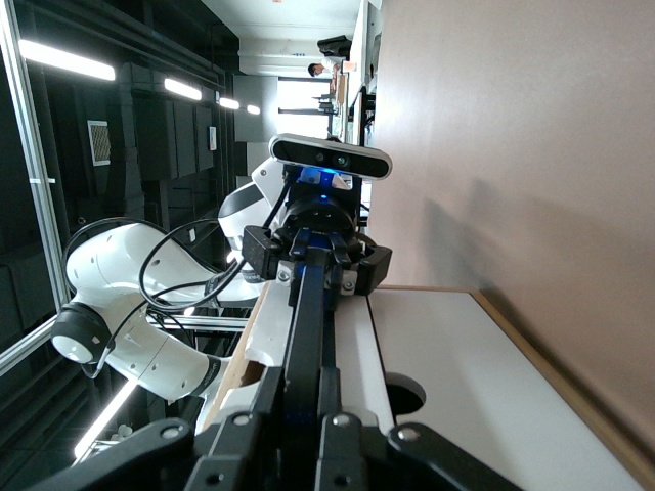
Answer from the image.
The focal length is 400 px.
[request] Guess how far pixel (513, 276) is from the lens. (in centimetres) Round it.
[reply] 32
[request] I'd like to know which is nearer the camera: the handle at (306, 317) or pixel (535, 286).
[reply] handle at (306, 317)
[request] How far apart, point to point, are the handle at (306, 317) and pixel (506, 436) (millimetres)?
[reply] 113
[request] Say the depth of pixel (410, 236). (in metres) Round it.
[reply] 0.71
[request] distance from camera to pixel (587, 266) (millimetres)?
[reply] 226
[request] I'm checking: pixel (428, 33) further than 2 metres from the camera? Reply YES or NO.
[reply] NO.
